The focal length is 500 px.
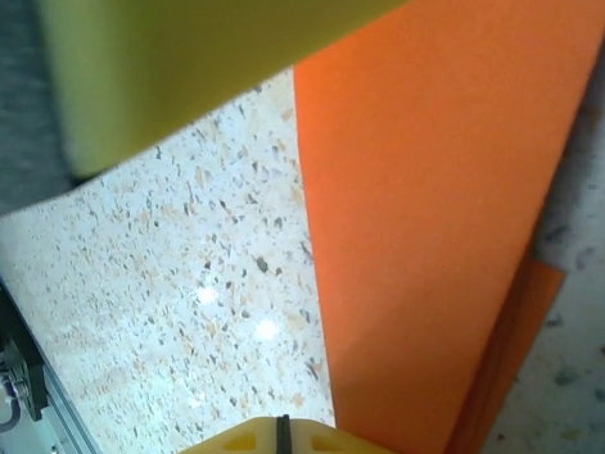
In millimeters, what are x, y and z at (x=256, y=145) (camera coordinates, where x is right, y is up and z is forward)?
(-9, 16, 100)

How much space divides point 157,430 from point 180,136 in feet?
0.392

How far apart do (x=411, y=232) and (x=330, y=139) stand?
0.019 metres

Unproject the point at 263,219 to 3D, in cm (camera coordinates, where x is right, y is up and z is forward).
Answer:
(-0.8, 0.1, 10.4)

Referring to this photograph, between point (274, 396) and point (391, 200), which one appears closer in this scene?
point (391, 200)

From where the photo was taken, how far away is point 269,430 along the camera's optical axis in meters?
0.081

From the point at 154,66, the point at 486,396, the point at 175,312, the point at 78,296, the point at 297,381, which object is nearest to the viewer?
the point at 154,66

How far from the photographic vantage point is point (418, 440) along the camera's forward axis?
0.244 ft

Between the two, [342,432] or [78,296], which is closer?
[342,432]

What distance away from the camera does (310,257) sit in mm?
96

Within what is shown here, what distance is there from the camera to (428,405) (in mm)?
72

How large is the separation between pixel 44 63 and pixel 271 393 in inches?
3.94

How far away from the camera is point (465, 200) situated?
0.064 metres

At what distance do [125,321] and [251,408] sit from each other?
77mm

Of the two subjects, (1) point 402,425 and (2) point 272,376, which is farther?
(2) point 272,376

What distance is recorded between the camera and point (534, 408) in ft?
0.223

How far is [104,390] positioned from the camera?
8.80 inches

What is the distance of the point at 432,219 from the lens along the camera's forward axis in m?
0.068

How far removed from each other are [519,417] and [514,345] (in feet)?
0.038

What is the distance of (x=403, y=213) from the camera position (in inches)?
2.78

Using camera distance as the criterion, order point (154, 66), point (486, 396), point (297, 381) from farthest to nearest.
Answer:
point (297, 381) → point (486, 396) → point (154, 66)

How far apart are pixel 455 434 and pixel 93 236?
0.154 meters

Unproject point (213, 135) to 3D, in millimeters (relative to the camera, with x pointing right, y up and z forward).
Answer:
(-19, 20, 110)
